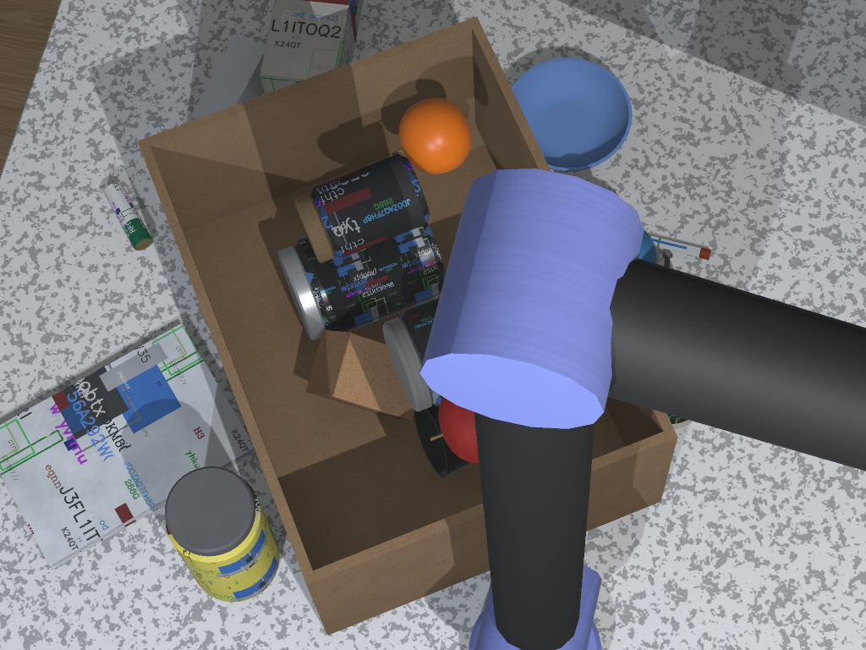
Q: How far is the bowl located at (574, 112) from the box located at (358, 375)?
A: The actual distance between the bowl located at (574, 112) and the box located at (358, 375) is close to 0.35 m.
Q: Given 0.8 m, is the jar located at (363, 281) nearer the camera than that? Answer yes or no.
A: No
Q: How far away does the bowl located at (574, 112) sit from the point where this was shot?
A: The bowl located at (574, 112) sits 1.68 m from the camera.
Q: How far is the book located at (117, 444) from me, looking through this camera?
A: The photo places the book located at (117, 444) at a depth of 1.57 m.
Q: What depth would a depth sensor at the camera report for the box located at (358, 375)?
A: Along the camera's viewing axis, the box located at (358, 375) is 1.50 m out.
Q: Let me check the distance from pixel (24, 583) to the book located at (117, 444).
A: The straight-line distance between pixel (24, 583) and the book located at (117, 444) is 0.14 m.
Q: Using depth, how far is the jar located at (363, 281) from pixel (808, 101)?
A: distance from the jar located at (363, 281) to pixel (808, 101) is roughly 0.46 m
